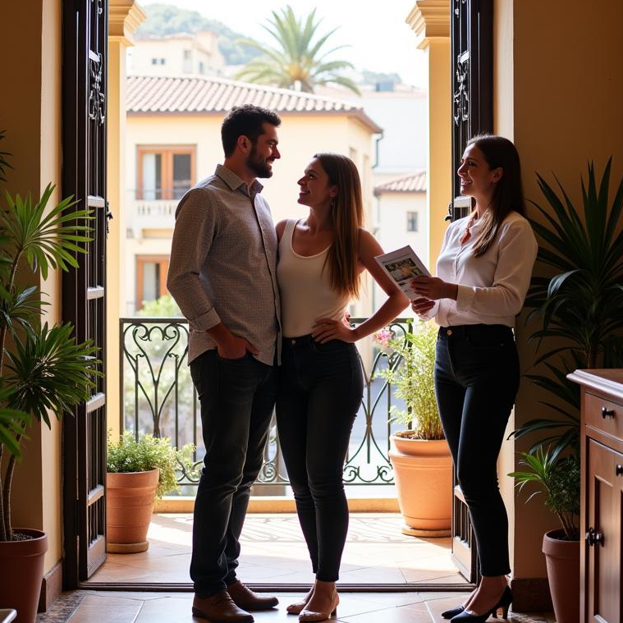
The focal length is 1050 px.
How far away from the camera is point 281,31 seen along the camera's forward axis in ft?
97.9

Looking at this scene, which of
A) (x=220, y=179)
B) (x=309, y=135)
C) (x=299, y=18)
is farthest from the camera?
(x=299, y=18)

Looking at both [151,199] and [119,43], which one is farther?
[151,199]

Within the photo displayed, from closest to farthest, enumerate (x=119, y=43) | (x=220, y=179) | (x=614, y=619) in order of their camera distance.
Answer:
(x=614, y=619)
(x=220, y=179)
(x=119, y=43)

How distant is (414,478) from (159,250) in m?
24.0

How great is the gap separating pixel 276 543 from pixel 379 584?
92 cm

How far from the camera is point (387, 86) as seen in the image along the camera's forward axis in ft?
133

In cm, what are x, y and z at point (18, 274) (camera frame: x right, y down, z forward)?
(-110, -14, 394)

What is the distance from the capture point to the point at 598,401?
3.16m

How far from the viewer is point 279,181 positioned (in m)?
27.2

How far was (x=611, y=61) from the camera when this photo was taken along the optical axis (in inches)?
159

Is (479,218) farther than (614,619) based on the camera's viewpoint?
Yes

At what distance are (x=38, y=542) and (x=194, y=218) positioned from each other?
4.12ft

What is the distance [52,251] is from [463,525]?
6.94ft

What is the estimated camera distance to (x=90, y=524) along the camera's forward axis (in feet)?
14.8

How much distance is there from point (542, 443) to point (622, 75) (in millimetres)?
1451

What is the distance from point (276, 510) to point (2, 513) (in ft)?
7.76

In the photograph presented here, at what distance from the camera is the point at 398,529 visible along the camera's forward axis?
544 centimetres

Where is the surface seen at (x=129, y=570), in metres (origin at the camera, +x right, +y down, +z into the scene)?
(-0.79, 1.13, 4.59)

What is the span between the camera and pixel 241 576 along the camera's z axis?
14.6 ft

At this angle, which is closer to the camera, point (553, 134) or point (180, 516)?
point (553, 134)

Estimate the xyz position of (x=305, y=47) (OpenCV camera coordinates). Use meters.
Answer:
(-0.17, -7.60, 30.06)

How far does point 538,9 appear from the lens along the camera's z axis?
4.01m
